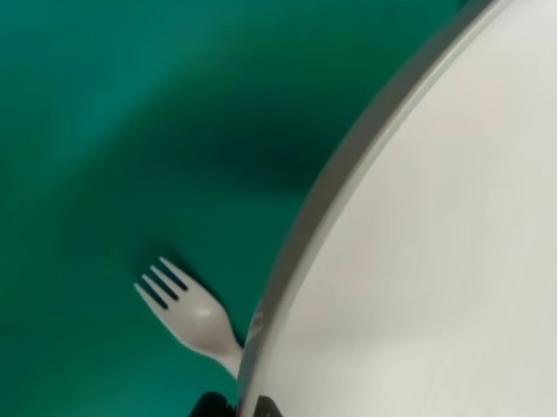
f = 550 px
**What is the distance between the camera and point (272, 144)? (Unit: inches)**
10.4 inches

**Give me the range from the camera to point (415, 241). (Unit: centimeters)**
10.1 centimeters

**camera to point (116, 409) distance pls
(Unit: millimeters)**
250 millimeters

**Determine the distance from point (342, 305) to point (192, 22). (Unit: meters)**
0.183 meters

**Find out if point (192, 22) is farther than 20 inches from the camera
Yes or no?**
no

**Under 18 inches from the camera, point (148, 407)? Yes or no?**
yes

